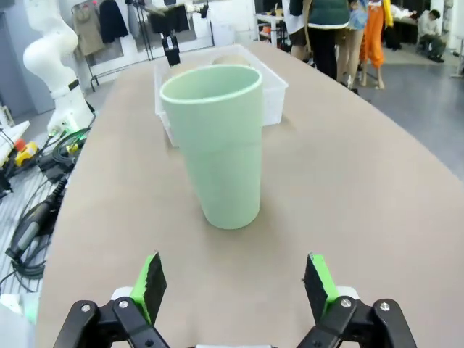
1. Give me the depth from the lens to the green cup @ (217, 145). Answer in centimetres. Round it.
Roughly 20 cm.
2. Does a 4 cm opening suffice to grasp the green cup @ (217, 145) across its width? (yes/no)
No.
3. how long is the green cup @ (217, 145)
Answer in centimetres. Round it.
Roughly 17 cm.
